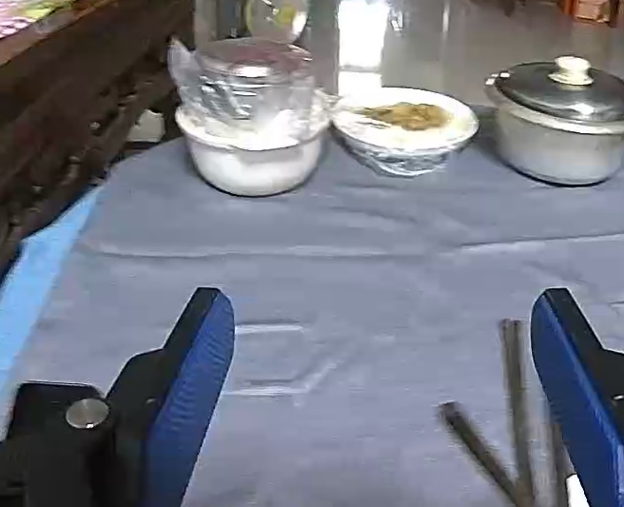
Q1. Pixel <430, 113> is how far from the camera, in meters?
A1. Looks like 0.801 meters.

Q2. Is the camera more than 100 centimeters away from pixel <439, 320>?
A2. No.

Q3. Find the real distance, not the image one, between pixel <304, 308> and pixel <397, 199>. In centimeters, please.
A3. I'd say 20.9 centimeters.

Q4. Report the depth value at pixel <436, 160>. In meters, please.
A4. About 0.717 meters from the camera.

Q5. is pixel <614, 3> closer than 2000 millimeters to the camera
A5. No.

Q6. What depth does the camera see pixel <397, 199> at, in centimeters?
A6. 66.4 centimeters from the camera.

